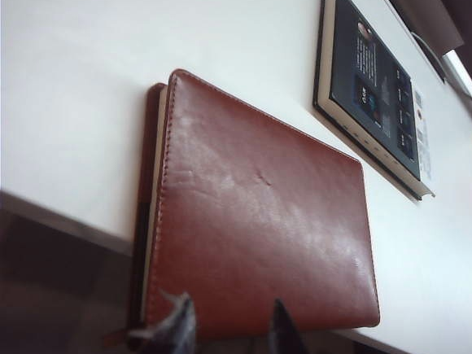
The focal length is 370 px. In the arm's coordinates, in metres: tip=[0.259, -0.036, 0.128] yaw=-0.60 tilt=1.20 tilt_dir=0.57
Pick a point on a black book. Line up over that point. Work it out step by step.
Black book: pixel (374, 90)
Where the gripper would land: (68, 335)
Error right in the image ≈ 0.253 m
Error up in the image ≈ 0.278 m
Image right, in the arm's axes = (cos(yaw), sin(yaw)) = (cos(-0.60), sin(-0.60)) = (0.825, -0.565)
Image up, in the arm's axes = (-sin(yaw), cos(yaw)) = (0.565, 0.825)
Move = error right × image right + error up × image up = 0.253 × (0.825, -0.565) + 0.278 × (0.565, 0.825) = (0.366, 0.086) m
Goal = tip + move = (0.259, -0.036) + (0.366, 0.086) = (0.625, 0.050) m
Length of the move = √(0.366² + 0.086²) = 0.376 m
Lined up to begin with (within 0.02 m)? 0.376 ≥ 0.02, so no
